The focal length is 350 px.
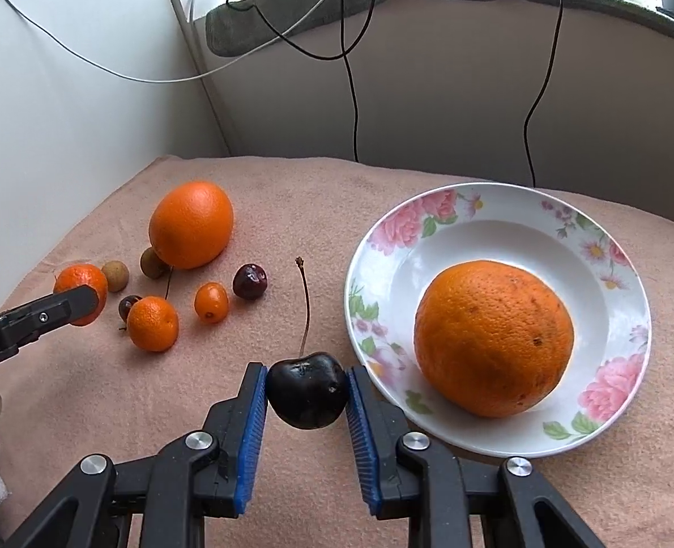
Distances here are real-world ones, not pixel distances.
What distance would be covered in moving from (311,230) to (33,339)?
210 mm

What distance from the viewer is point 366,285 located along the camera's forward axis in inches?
7.47

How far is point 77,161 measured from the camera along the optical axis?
1.115 feet

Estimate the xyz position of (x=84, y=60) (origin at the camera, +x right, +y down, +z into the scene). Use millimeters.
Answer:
(-317, -286, 300)

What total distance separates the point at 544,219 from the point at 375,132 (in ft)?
0.97

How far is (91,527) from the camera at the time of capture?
40 millimetres

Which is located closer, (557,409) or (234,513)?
(234,513)

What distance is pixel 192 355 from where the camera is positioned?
0.21 m

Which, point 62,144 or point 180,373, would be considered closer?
point 180,373

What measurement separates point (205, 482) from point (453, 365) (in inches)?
3.74

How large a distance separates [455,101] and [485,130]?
0.168 ft

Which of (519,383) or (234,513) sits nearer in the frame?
(234,513)

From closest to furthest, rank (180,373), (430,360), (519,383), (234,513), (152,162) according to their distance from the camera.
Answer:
(234,513), (519,383), (430,360), (180,373), (152,162)

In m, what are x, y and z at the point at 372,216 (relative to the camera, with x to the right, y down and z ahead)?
(0.028, -0.045, 0.273)

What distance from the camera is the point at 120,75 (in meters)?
0.36

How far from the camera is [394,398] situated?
5.41 inches

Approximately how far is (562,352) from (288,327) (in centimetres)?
15.5

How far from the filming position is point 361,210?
281 millimetres

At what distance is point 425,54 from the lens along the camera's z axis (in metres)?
0.34

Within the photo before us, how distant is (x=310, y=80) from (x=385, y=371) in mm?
415

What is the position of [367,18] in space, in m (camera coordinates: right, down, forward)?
(0.043, -0.290, 0.319)

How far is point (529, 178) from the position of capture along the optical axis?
389mm

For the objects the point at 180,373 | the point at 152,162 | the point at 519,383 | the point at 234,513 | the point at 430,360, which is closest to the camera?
the point at 234,513
